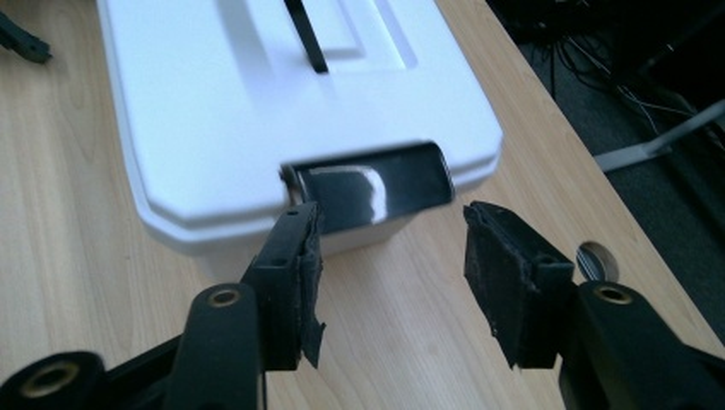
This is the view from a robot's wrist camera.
Less than 3 inches from the camera: is that where the glossy latch is? -> No
